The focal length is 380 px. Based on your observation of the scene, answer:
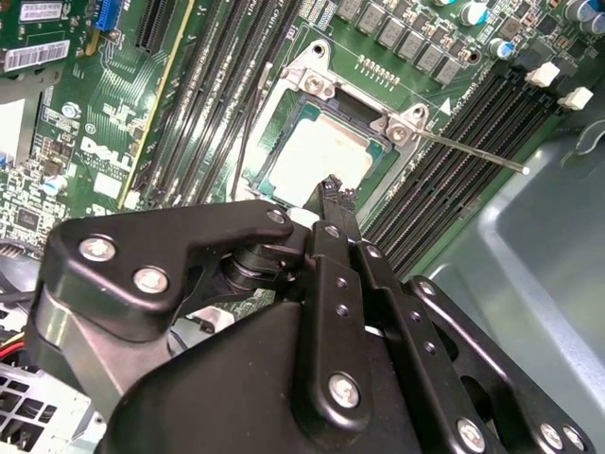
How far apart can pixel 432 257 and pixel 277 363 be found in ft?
0.56

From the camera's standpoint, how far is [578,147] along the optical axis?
0.17 metres

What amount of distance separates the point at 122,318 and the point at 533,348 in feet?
0.49

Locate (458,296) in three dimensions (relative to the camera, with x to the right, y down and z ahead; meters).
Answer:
(0.083, 0.038, 0.197)

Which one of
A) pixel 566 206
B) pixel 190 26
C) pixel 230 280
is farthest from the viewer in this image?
pixel 566 206

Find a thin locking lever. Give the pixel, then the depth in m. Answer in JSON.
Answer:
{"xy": [473, 152], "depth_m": 0.176}

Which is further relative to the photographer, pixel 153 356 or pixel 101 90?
pixel 101 90

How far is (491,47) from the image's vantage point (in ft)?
0.54

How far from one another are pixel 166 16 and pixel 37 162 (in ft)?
0.35

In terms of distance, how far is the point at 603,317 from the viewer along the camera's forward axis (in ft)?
0.43

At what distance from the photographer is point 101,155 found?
0.641 ft

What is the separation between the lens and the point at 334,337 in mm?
75

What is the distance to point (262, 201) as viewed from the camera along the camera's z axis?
0.12 m

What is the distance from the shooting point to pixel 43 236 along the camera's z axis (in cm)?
22.3

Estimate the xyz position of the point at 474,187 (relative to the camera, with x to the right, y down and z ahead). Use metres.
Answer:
(0.091, -0.019, 0.196)

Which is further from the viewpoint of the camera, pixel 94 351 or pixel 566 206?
pixel 566 206

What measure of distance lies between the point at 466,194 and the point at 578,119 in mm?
59

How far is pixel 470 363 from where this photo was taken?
0.343 ft
